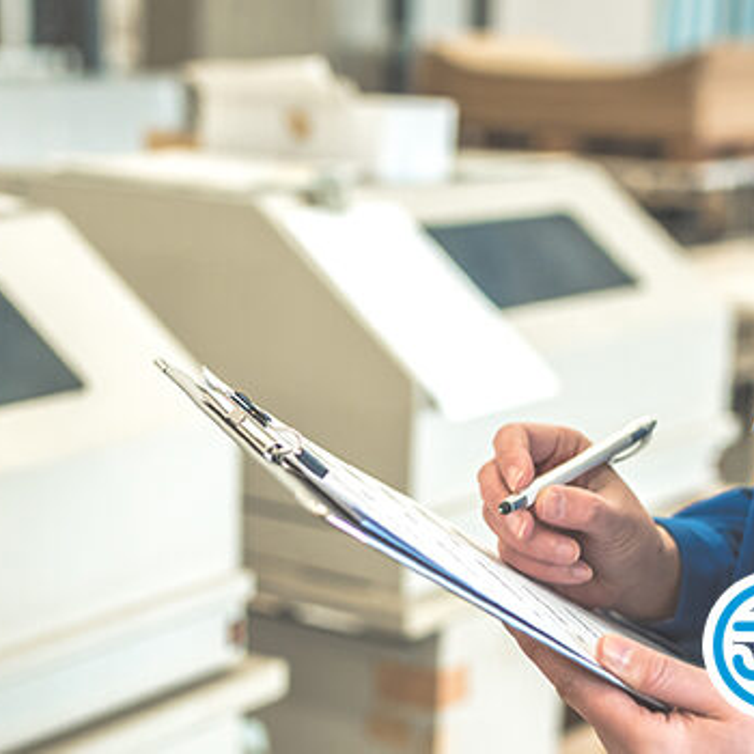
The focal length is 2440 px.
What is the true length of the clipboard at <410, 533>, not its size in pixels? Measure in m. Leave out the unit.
0.29

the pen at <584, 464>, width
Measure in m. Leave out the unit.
0.01

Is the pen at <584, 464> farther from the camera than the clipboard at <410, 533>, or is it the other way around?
pen

